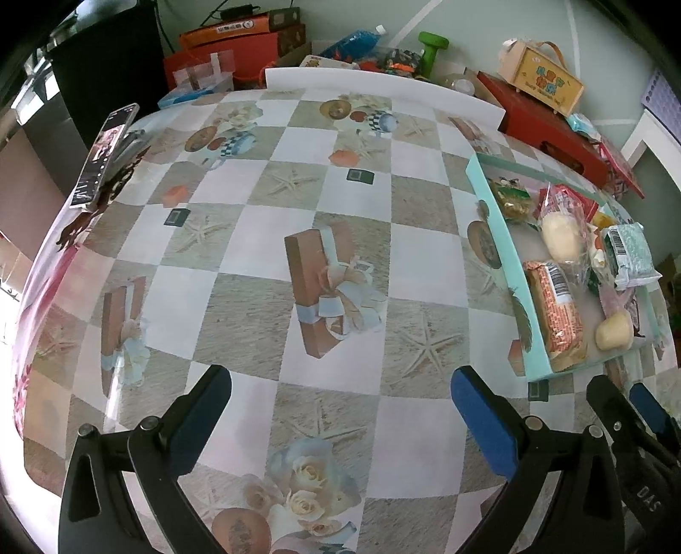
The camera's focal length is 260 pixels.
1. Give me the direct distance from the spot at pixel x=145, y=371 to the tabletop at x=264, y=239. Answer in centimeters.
13.6
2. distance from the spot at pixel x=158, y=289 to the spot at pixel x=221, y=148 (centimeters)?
17.8
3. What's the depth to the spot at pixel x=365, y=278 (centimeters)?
18.3
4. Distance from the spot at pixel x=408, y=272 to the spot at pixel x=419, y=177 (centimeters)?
11.5
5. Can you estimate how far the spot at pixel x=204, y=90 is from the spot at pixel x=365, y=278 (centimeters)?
48.2
